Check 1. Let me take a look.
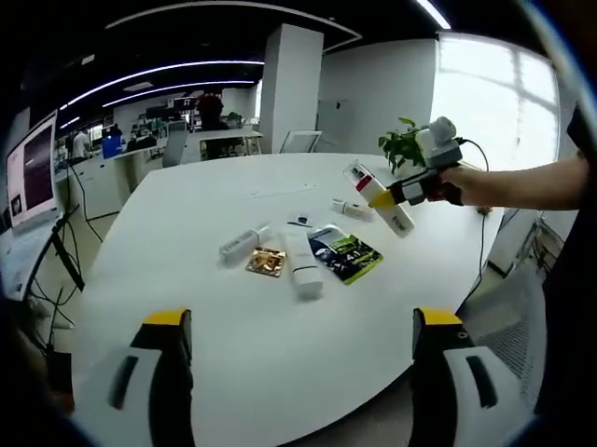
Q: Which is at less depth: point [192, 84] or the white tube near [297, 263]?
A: the white tube near [297, 263]
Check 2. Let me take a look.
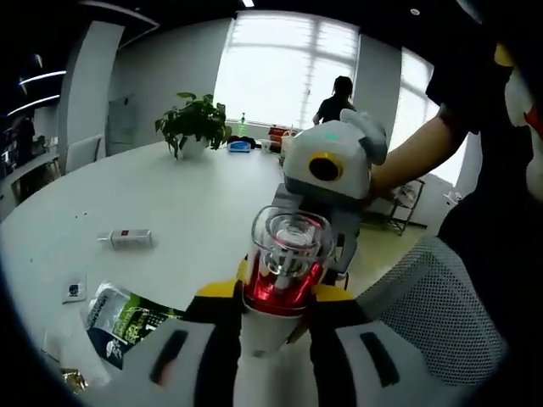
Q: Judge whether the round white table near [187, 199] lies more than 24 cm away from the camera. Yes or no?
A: yes
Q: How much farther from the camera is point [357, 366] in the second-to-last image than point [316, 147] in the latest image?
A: 7.2 cm
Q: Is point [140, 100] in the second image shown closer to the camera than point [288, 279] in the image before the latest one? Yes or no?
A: no
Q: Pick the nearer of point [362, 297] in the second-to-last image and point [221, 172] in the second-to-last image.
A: point [362, 297] in the second-to-last image
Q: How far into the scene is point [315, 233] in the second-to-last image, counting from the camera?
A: 44.8 cm
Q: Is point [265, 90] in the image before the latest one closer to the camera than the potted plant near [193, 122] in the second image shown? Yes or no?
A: no
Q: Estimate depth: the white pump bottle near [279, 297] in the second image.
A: 8.2 cm
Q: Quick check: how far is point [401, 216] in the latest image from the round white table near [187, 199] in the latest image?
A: 299.4 cm
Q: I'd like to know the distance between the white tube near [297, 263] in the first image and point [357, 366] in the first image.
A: 18.8 cm
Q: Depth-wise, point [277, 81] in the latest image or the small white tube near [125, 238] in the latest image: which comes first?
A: the small white tube near [125, 238] in the latest image
